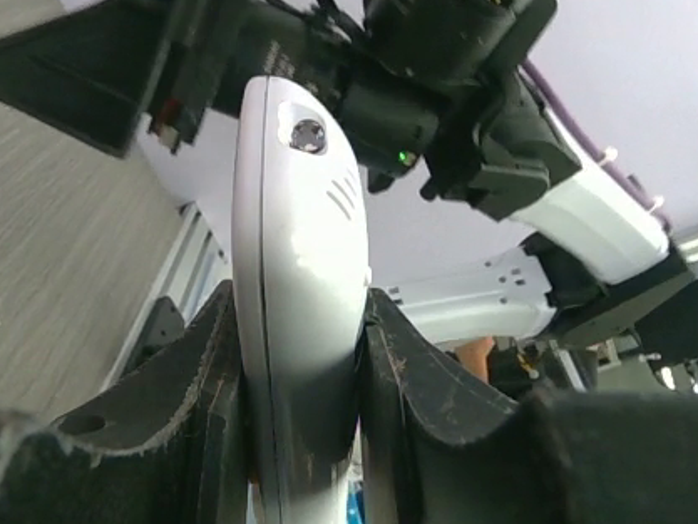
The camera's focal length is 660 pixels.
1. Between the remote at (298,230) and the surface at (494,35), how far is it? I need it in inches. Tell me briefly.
Straight line: 8 inches.
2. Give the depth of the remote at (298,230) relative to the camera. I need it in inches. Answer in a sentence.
The depth is 4 inches.
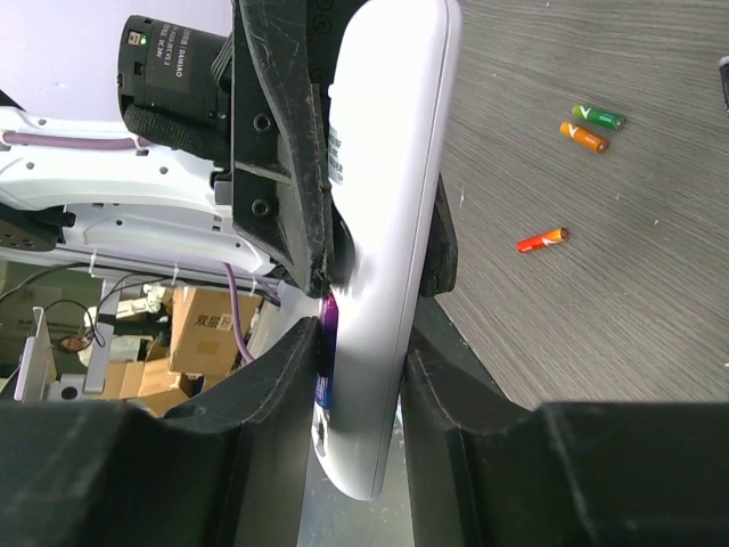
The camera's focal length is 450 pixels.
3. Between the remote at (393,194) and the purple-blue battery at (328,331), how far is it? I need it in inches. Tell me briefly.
Straight line: 2 inches.
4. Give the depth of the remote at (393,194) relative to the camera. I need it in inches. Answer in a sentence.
The depth is 4 inches.
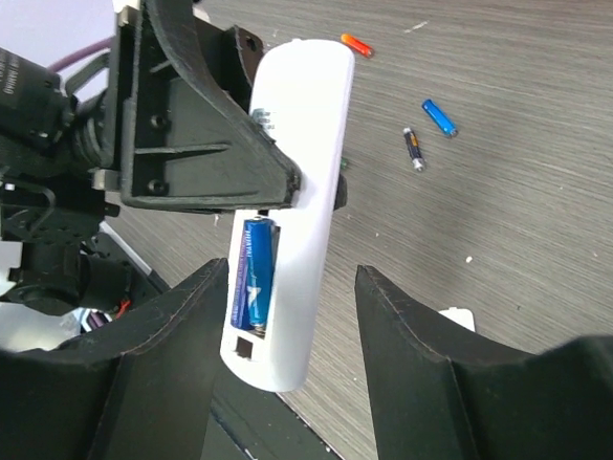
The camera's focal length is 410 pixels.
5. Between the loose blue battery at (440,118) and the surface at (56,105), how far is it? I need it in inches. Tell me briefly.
Straight line: 11 inches.
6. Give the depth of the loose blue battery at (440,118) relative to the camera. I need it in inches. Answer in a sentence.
The depth is 14 inches.
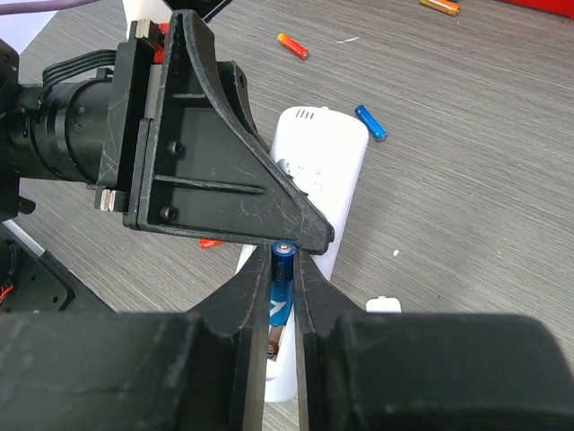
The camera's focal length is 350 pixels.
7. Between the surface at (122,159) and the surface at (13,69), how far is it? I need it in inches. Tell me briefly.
Straight line: 3 inches.
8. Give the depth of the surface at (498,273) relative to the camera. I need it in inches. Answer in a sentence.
The depth is 11 inches.
